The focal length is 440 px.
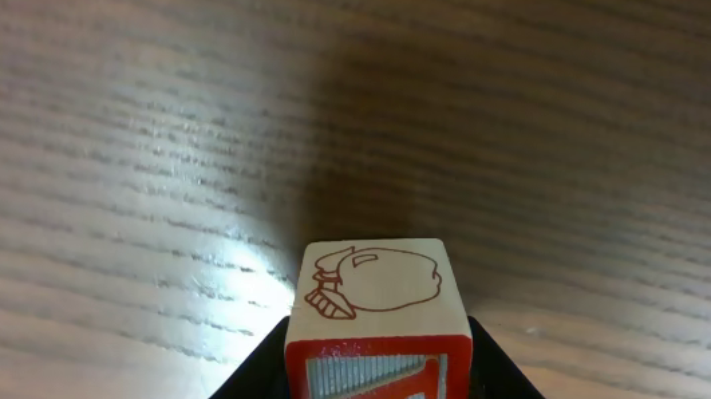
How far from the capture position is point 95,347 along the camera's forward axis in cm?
10.8

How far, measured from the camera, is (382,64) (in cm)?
8.1

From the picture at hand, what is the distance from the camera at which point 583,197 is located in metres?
0.091

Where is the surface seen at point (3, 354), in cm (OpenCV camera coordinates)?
(-8.5, 3.7, 10.9)

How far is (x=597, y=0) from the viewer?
0.076 metres

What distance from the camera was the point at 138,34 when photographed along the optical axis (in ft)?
0.260

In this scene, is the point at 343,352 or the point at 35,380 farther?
the point at 35,380

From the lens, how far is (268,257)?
98 millimetres

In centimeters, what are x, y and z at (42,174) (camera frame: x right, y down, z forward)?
(-6.4, -0.5, 9.0)

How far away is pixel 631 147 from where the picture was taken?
87 millimetres

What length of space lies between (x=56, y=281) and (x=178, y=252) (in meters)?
0.029

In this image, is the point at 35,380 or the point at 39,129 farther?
the point at 35,380

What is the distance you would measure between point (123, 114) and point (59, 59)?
14 mm

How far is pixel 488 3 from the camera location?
0.076 m

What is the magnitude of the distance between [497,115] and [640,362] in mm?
79

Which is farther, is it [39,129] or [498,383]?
[39,129]

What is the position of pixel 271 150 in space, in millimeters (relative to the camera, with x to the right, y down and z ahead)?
(-17, -10, 88)

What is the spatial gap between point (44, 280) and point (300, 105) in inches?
2.81

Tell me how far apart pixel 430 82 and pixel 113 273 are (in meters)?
0.081

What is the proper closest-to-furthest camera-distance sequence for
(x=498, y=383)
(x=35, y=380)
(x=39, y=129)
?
(x=498, y=383) < (x=39, y=129) < (x=35, y=380)

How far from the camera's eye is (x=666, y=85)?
81mm

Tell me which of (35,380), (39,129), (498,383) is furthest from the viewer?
(35,380)

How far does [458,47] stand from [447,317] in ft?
0.160
